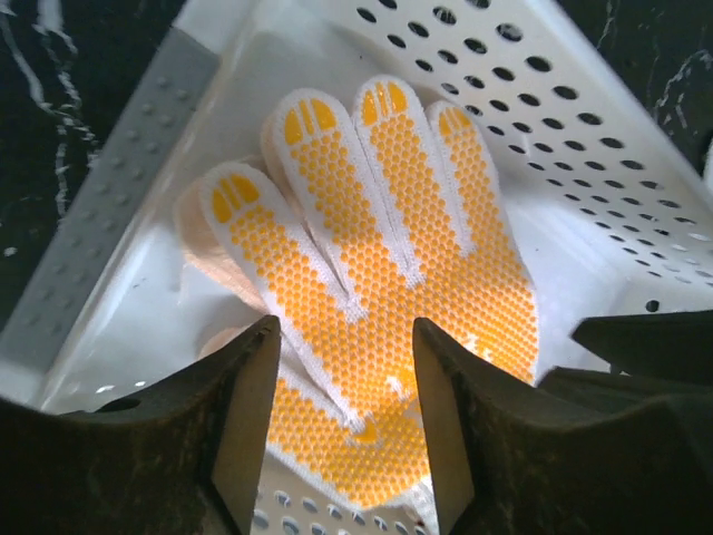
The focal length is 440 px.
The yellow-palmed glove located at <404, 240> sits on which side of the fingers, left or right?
Right

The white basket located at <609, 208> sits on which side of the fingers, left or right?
Right

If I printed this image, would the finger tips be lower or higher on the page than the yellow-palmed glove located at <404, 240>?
Lower

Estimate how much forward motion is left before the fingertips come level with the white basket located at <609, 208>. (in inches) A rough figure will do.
About 3 in

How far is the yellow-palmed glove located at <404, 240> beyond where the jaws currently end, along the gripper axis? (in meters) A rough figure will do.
About 0.04 m

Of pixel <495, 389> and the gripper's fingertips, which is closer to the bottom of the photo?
Pixel <495, 389>

